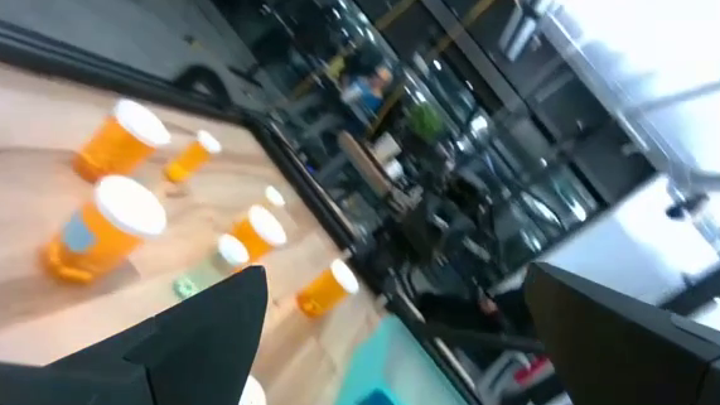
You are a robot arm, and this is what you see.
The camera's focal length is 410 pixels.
In camera coordinates, point 491,124 has a depth of 3.9 m.
The camera's distance to point 589,3 comes out to 3.3 m.
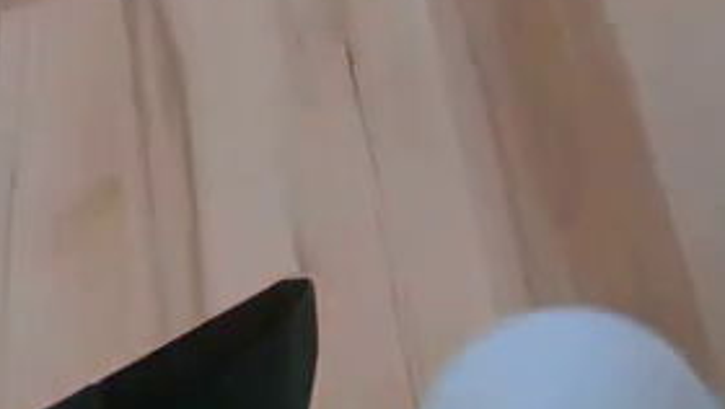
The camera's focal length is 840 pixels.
In camera coordinates, point 713,198 has a depth of 0.2 m.
The camera's distance to point 122,218 comes out to 0.2 m.
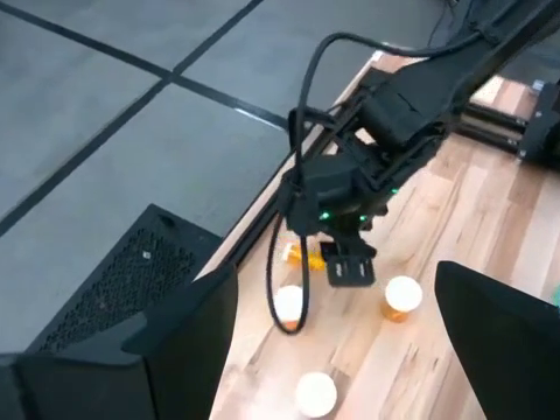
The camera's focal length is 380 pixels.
In camera coordinates, point 187,217 has a depth of 1.6 m.
The camera's distance to point 13,303 comes out to 1.5 m.
